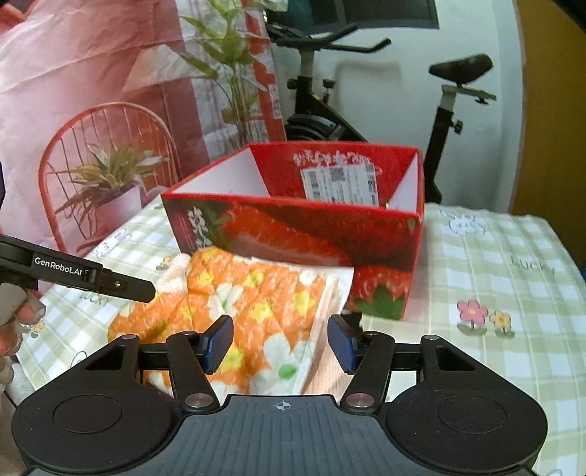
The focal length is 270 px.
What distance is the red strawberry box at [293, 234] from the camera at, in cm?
26.3 cm

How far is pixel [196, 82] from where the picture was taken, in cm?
68.4 cm

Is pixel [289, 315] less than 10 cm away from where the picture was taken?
no

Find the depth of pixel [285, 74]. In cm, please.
112.4 cm

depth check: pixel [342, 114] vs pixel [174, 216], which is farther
pixel [342, 114]

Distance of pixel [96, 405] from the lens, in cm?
4.5 cm

